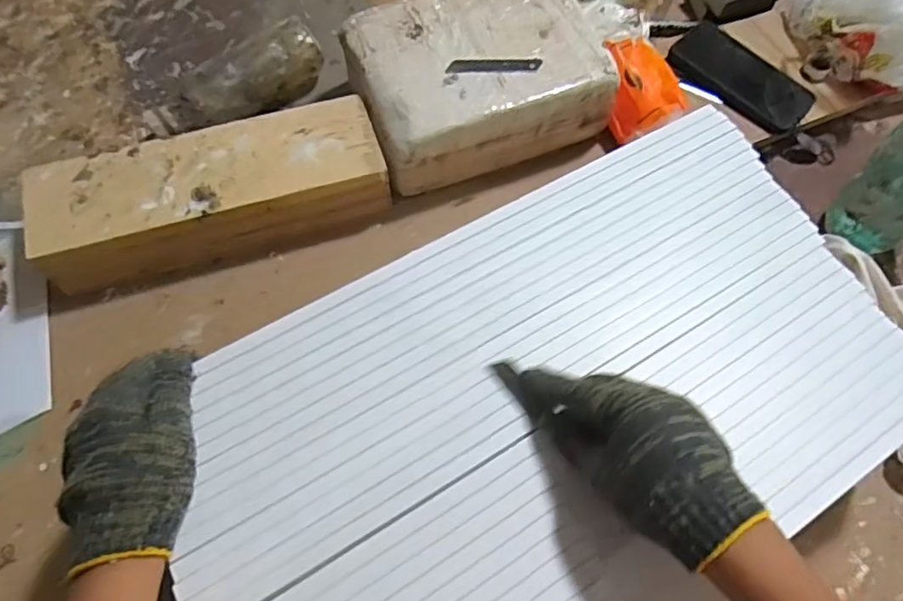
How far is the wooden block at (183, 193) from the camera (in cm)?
62.4
